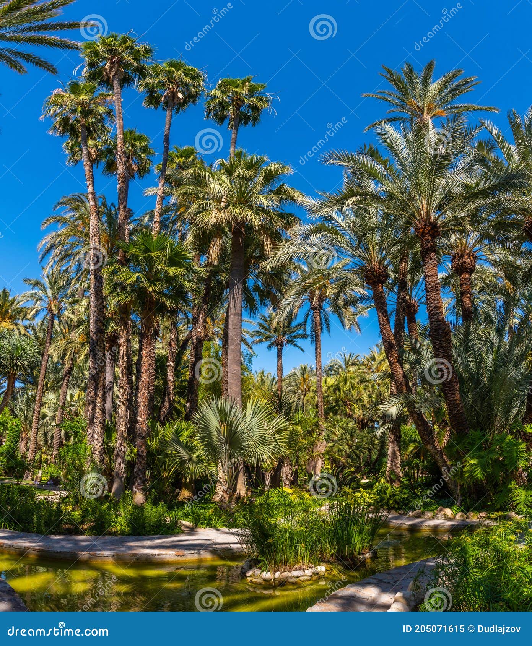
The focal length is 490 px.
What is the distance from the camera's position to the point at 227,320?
875 inches

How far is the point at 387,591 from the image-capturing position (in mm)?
6723

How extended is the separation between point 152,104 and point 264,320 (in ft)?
62.2

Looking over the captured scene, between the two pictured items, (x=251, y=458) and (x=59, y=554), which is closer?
(x=59, y=554)

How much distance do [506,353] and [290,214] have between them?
982 centimetres

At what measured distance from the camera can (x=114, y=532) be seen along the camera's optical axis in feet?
41.2

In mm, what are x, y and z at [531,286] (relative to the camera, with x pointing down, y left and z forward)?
(-1450, -10520, 19609)

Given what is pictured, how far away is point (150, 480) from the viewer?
17.2 m

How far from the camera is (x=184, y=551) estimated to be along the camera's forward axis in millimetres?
10406

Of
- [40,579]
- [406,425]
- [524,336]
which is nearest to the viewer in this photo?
[40,579]

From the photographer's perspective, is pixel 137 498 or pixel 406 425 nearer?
pixel 137 498

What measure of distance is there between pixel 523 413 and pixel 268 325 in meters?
22.2

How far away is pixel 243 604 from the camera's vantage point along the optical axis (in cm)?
710

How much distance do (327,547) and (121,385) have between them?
10072 mm

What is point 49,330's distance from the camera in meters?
32.7

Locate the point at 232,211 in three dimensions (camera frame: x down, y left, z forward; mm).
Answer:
(-4111, 1237, 18156)

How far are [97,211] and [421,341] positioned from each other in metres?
14.6

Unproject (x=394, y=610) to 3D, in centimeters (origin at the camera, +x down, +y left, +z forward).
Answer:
(335, -149, 575)

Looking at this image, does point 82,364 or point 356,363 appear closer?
point 82,364

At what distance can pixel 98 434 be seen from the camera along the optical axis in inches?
660

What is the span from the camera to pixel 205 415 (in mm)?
14547

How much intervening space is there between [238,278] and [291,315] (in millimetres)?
11289

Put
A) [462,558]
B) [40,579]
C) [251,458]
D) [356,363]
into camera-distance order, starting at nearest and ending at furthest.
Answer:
[462,558], [40,579], [251,458], [356,363]
